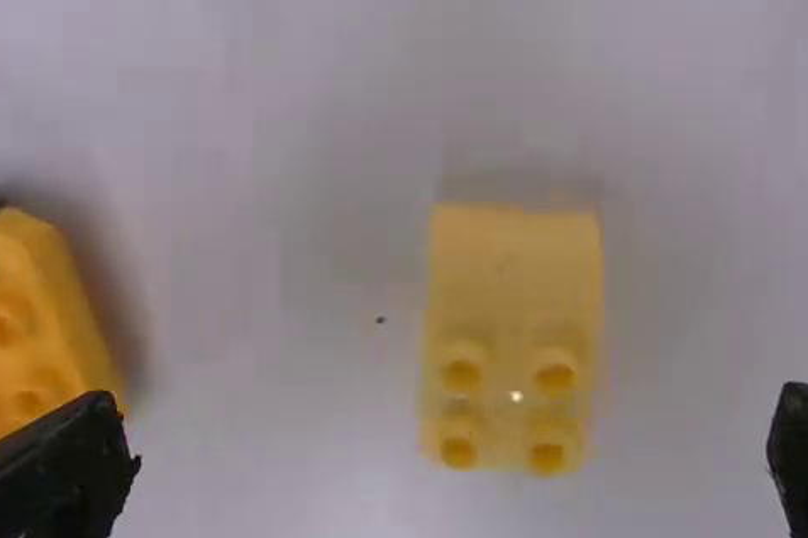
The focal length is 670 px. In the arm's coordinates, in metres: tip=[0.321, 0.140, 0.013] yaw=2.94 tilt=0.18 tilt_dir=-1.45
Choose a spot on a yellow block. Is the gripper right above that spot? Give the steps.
Yellow block: pixel (515, 301)
Where the gripper would land: (456, 338)
Offset right in the image ≈ 0.011 m
Offset up in the image ≈ 0.005 m
Image right, in the arm's axes = (cos(yaw), sin(yaw)) = (cos(2.94), sin(2.94)) = (-0.980, 0.200)
Image up, in the arm's axes = (-sin(yaw), cos(yaw)) = (-0.200, -0.980)
Move = offset right * image right + offset up * image up = 0.011 * (-0.980, 0.200) + 0.005 * (-0.200, -0.980) = (-0.012, -0.003) m
Target = tip + move = (0.321, 0.140) + (-0.012, -0.003) = (0.309, 0.137) m
Length of the move = sqrt((-0.012)^2 + (-0.003)^2) = 0.012 m
Lined up (within 0.02 m)? 0.012 < 0.02, so yes
